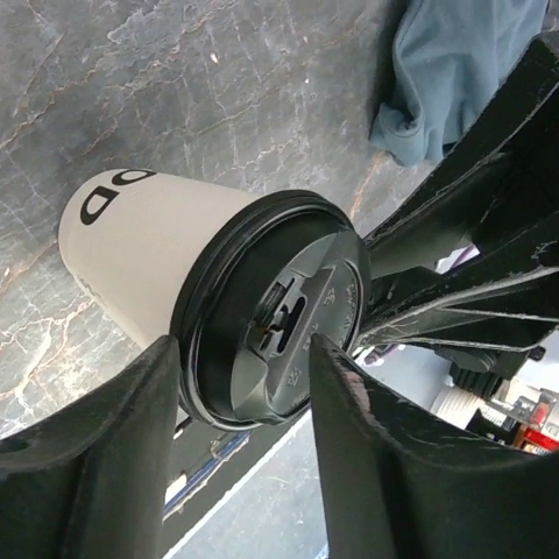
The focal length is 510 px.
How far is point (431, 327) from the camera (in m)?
0.209
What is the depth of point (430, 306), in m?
0.193
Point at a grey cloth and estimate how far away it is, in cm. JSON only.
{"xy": [461, 37], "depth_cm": 34.5}
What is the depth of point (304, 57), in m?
0.299
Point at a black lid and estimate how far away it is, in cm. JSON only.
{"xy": [273, 291], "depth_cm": 15.0}
